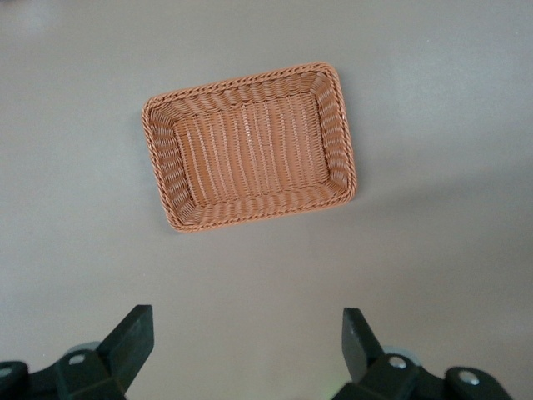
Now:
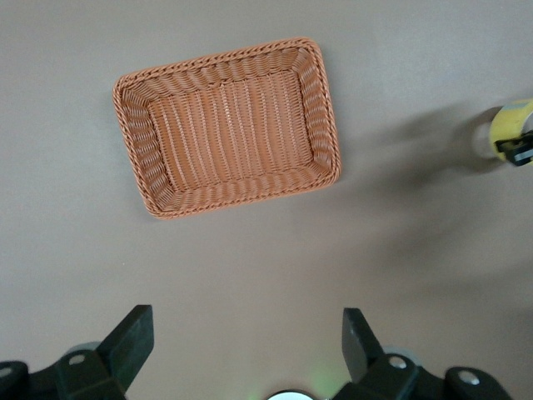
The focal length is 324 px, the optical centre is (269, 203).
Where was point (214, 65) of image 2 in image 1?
[236, 88]
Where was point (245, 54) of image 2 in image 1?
[266, 78]
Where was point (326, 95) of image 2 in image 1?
[342, 116]
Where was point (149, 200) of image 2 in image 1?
[171, 214]
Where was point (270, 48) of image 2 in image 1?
[289, 72]
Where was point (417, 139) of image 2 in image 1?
[433, 159]
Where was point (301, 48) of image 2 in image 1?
[319, 72]
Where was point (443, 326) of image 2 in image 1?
[462, 349]
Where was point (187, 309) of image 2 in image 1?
[203, 322]
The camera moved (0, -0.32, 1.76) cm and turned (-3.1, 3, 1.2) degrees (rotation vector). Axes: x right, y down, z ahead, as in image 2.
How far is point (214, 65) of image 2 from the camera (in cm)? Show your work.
Same point in image 1: (236, 88)
Lens distortion: small
With the camera's turn undone = (236, 88) rotated by (3.1, -3, -1.2) degrees = (215, 68)
Parallax in y = 68 - 65 = 3 px, too small to triangulate
Estimated depth ≈ 51.9 cm
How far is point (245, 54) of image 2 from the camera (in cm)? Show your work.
Same point in image 1: (266, 78)
Lens distortion: small
With the camera's turn undone = (266, 78) rotated by (3.1, -3, -1.2) degrees = (246, 57)
Parallax in y = 57 - 54 = 3 px, too small to triangulate
Estimated depth ≈ 50.9 cm
